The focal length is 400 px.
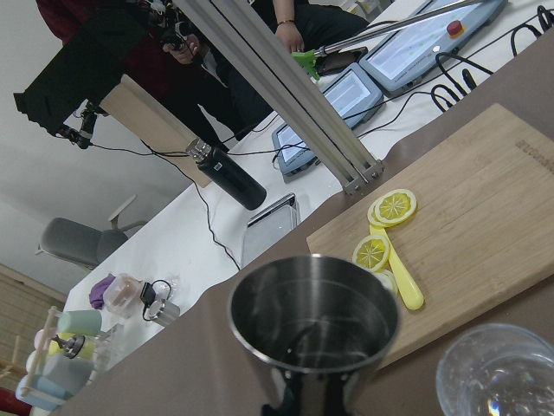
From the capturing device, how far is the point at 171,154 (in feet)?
3.99

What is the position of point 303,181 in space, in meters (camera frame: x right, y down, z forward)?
(0.061, -0.068, 0.954)

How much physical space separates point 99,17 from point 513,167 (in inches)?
38.48

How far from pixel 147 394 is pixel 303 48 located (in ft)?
3.79

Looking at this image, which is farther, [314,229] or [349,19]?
[349,19]

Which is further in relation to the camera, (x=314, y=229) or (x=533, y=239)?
(x=314, y=229)

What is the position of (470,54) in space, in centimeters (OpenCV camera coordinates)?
(39.0, -31.6, 81.2)

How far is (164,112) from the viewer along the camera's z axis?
1193mm

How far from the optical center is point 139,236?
1.44 m

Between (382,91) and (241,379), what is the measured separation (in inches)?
27.31

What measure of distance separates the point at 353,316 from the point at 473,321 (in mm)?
263

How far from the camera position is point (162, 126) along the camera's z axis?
1.17 m

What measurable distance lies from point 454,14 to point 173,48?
2.501 ft

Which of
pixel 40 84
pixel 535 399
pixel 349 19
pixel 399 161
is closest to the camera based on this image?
pixel 535 399

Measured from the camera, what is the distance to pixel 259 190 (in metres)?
1.01

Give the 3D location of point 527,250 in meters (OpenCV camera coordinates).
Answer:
(0.251, 0.040, 0.403)

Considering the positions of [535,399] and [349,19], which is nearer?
[535,399]

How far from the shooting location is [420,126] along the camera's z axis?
79.6cm

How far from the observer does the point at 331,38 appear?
4.325ft

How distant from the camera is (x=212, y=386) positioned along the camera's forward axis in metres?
0.61

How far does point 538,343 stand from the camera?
20.3cm

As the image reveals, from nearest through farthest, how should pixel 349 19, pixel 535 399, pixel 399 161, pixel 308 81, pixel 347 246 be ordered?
1. pixel 535 399
2. pixel 308 81
3. pixel 347 246
4. pixel 399 161
5. pixel 349 19

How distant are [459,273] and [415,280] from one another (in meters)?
0.05
